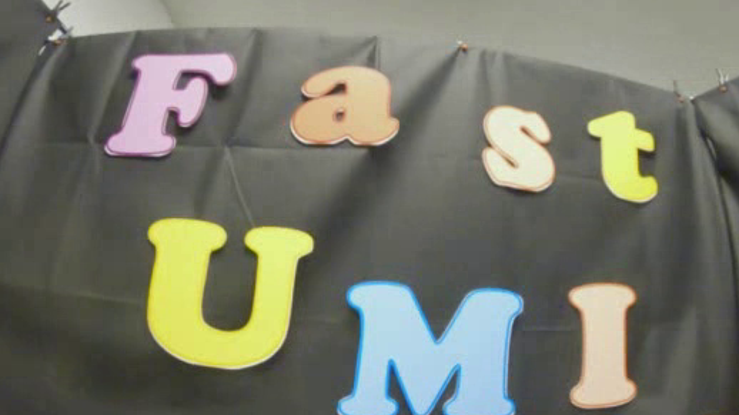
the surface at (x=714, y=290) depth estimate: 89.1 centimeters.
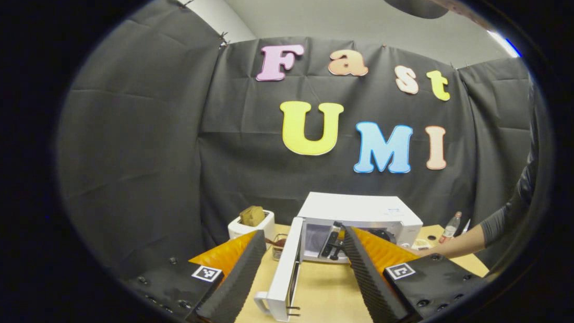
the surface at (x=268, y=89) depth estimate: 89.6 centimeters.
